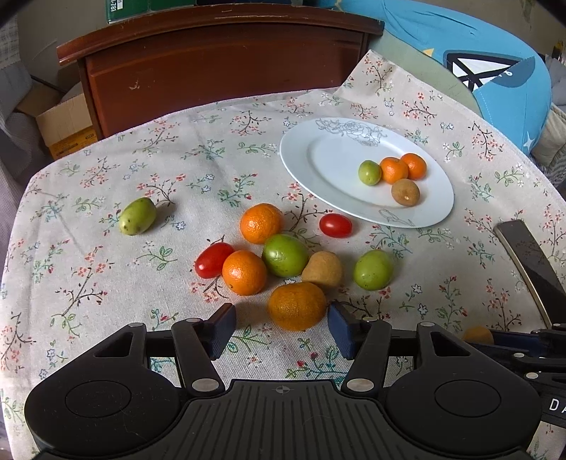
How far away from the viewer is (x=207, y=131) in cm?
30.3

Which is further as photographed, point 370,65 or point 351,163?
point 370,65

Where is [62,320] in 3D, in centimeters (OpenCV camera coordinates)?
(-16.9, 5.9, 14.3)

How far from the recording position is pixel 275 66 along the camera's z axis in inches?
13.11

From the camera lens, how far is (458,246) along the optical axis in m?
0.218

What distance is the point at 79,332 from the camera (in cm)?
14.1

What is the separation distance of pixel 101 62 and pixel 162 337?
34.0cm

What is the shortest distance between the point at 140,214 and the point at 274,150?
166 millimetres

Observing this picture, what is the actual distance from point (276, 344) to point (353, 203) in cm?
13.7

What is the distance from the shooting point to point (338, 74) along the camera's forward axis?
0.383 m

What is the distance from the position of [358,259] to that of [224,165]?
0.171 metres

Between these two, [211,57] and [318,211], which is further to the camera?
[211,57]

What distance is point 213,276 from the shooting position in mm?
178

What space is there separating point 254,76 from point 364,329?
0.374 meters

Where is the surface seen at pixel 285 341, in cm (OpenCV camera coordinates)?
(0.1, 6.0, 15.6)

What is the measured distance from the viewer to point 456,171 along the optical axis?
30.4 cm

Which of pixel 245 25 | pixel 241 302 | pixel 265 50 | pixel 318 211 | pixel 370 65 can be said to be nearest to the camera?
pixel 241 302

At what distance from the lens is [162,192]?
23.4cm

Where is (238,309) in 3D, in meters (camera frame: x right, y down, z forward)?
(-0.030, 0.043, 0.169)

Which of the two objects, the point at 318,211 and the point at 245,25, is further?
the point at 245,25

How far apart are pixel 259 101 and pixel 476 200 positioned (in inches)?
13.44

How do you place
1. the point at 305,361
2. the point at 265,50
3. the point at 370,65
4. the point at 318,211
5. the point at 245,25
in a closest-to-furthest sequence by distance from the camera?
the point at 305,361 → the point at 318,211 → the point at 245,25 → the point at 265,50 → the point at 370,65

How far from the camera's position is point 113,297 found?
163mm
